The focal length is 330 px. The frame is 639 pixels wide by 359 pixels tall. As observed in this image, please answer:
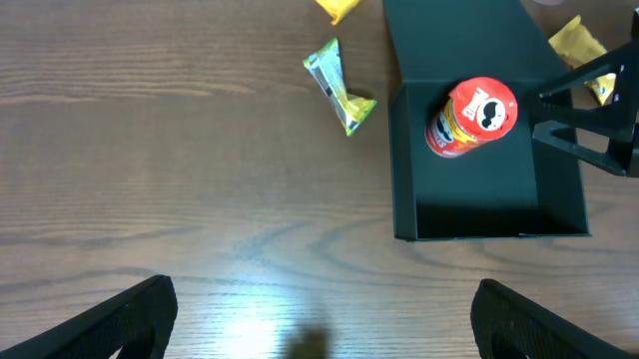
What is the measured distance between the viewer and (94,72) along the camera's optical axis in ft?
1.478

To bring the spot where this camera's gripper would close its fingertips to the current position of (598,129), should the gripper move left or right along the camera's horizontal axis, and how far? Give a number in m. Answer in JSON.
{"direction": "right", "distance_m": 0.191}

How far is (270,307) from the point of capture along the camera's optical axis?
0.413 m

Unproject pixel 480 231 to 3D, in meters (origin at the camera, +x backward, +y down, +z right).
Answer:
(-0.426, 0.068, 0.209)

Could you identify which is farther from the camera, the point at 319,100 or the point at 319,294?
the point at 319,100

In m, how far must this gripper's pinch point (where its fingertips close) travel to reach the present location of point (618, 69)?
0.264

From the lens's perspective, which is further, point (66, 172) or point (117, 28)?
point (117, 28)

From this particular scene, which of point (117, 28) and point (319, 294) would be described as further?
point (117, 28)

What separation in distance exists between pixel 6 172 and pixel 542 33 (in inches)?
30.36

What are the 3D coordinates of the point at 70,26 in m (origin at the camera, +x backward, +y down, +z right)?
(-0.459, -0.220, -0.360)

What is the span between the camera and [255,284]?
416 mm

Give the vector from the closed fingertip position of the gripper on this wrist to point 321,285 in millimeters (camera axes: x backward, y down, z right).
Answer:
(-322, 102, 1)

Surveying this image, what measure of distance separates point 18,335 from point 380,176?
0.503 meters

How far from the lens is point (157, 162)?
43.5cm

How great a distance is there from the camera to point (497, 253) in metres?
0.425

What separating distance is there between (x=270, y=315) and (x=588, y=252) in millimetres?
428

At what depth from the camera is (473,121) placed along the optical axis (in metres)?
0.344

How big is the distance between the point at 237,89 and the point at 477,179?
0.351m

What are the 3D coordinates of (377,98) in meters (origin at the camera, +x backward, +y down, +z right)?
(-0.451, -0.114, 0.078)

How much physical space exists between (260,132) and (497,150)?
32.5 centimetres

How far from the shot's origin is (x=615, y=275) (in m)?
0.423

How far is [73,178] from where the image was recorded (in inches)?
16.95

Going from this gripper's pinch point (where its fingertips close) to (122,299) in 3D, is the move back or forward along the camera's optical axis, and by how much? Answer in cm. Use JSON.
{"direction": "back", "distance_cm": 2.1}

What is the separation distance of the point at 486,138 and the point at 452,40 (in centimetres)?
15.0

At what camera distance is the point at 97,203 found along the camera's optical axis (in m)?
0.427
